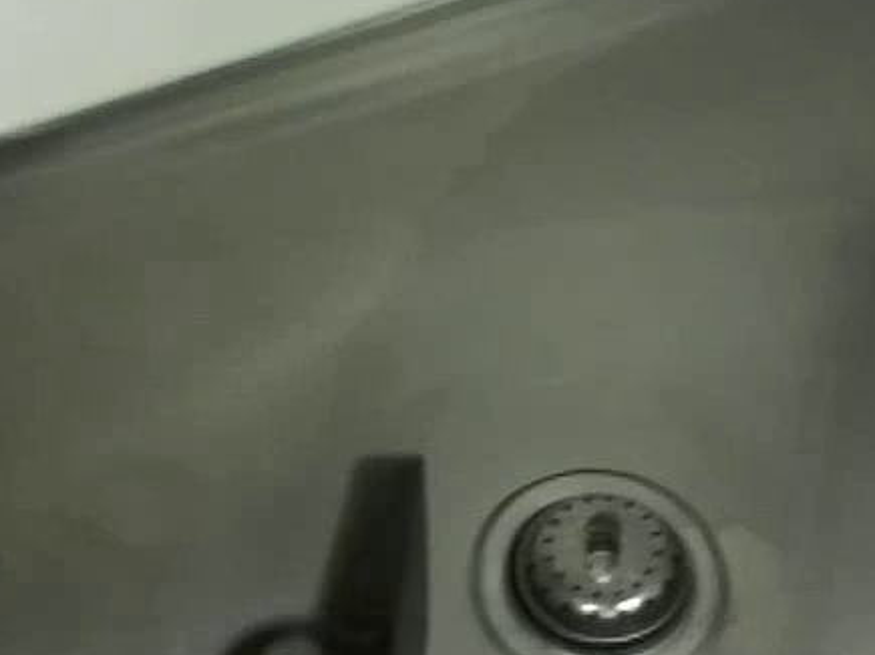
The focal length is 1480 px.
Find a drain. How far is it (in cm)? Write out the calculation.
Pixel: (598, 565)
Edges: (479, 581), (723, 581)
Span in pixels = 723 − 479 = 244 px
Actual span ≈ 11.2 cm
Distance = focal length × actual span / span in pixels = 1480 × 11.2 / 244 = 67.9 cm
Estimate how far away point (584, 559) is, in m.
0.679
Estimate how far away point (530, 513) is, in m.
0.670
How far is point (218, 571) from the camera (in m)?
0.687
